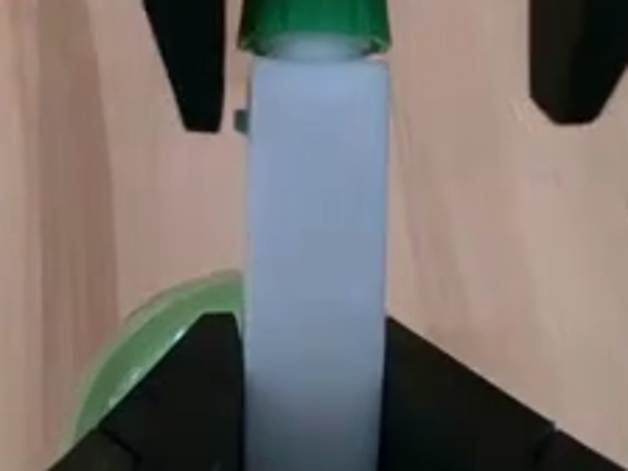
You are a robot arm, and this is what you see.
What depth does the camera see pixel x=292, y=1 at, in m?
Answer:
0.087 m
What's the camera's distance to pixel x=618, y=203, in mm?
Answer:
365 mm
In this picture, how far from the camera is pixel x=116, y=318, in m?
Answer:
0.326 m
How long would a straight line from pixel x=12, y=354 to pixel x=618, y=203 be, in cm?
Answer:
23.6 cm
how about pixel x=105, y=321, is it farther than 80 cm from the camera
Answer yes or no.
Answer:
no
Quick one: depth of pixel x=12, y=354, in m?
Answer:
0.316 m
